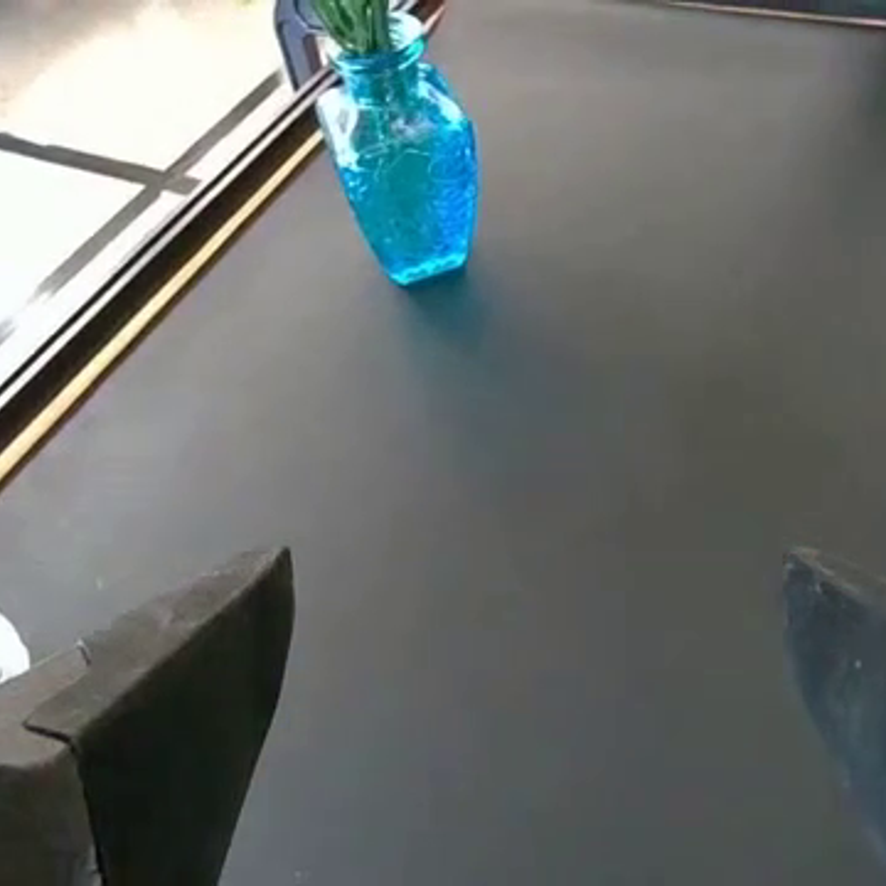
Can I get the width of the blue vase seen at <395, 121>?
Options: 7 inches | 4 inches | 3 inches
3 inches

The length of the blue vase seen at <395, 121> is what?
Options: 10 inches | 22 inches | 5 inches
5 inches

